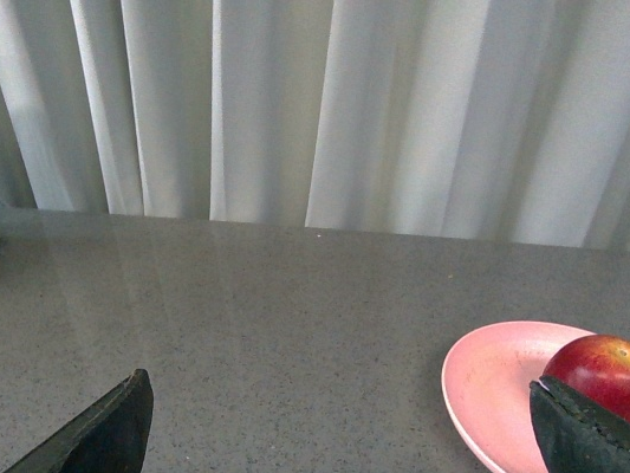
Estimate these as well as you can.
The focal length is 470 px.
Operator: Seen from the wrist camera, is moving the plate located at (489,367) toward the apple a move to the right or to the left?
A) right B) left
Robot: A
Operator: Advancing 10 centimeters: do the gripper fingertips pass the plate located at (489,367)?
A) Yes B) No
Robot: B
